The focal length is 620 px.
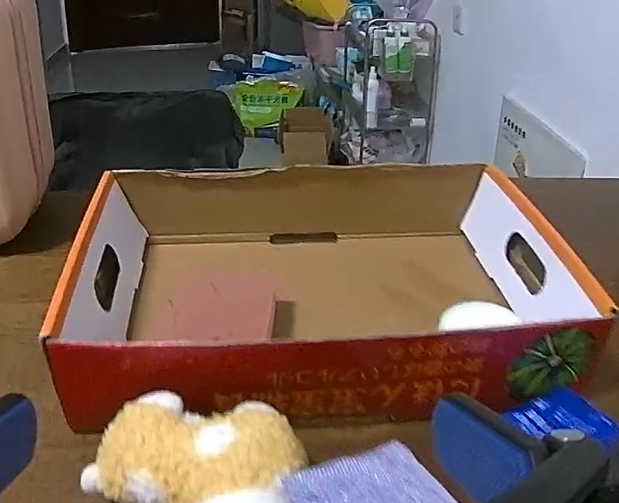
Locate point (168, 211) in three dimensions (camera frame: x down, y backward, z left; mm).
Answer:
(-34, -515, 118)

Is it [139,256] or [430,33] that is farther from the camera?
[430,33]

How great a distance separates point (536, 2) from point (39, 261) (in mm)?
1282

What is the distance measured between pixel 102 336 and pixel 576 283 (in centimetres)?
30.5

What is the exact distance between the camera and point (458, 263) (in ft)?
1.698

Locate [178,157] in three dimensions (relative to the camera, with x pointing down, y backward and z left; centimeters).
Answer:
(-19.9, -129.1, 27.5)

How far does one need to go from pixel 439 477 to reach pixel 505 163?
4.426 feet

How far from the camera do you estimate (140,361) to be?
0.309 meters

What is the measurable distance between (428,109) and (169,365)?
77.19 inches

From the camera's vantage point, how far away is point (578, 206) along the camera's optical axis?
0.629m

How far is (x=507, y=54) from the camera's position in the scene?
1.519 meters

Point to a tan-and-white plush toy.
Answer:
(193, 462)

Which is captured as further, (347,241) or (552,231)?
(347,241)

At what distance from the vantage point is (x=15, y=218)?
48.7 cm

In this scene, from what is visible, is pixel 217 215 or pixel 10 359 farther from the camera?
pixel 217 215

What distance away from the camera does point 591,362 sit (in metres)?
0.354

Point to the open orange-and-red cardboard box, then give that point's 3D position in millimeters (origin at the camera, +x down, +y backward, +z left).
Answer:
(539, 223), at (-20, -440, -171)

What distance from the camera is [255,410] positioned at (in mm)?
285

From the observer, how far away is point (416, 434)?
1.155 feet

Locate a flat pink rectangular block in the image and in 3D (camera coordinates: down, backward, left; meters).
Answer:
(214,304), at (0.034, -0.400, 0.061)
